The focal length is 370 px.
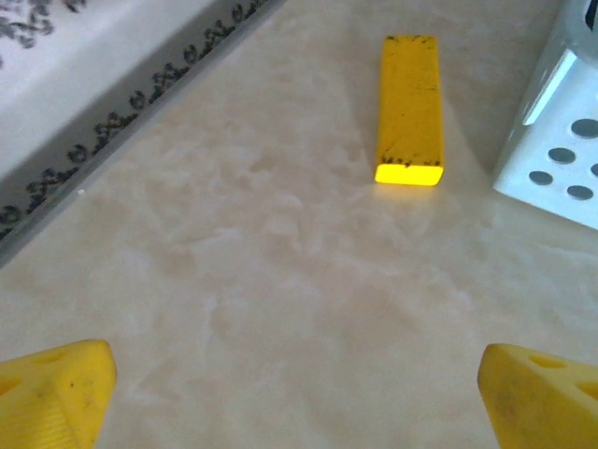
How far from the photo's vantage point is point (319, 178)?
18.7 centimetres

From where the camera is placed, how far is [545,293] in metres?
0.151

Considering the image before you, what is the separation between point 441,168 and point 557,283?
0.223 feet

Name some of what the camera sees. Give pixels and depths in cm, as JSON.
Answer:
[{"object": "yellow block", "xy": [409, 109], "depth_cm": 18.2}]

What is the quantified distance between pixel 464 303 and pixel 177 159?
159mm

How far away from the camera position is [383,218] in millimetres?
174

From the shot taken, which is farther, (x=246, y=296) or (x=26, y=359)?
(x=246, y=296)

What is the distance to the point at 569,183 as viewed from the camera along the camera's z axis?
14.2cm

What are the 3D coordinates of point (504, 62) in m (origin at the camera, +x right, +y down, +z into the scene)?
(0.122, -0.096, 0.211)

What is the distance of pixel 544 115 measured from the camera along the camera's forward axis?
0.124 m

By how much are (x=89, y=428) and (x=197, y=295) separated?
0.081 m

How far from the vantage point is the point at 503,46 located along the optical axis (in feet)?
0.710

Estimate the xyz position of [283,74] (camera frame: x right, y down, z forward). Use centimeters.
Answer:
(-0.6, -9.3, 22.3)

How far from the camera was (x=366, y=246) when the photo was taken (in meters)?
0.168

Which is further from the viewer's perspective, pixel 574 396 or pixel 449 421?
pixel 449 421

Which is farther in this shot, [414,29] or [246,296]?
[414,29]

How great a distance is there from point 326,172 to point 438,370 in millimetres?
103

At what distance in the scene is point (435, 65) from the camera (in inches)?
7.60
